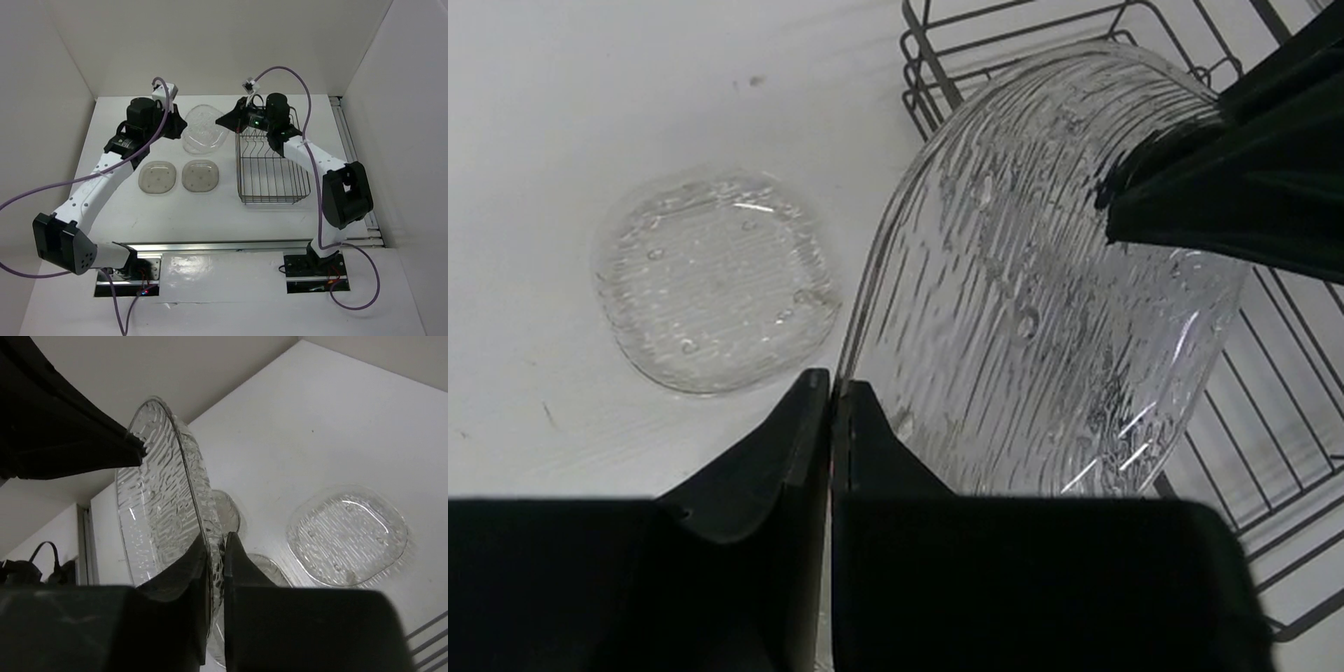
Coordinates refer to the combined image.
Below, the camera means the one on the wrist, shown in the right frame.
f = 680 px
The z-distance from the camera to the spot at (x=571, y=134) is 429 mm.
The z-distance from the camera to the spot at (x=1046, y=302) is 192 mm.
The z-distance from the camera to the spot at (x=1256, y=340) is 508 mm.
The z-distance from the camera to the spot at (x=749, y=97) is 468 mm.
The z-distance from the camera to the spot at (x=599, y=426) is 386 mm.
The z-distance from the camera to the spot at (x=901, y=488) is 86 mm.
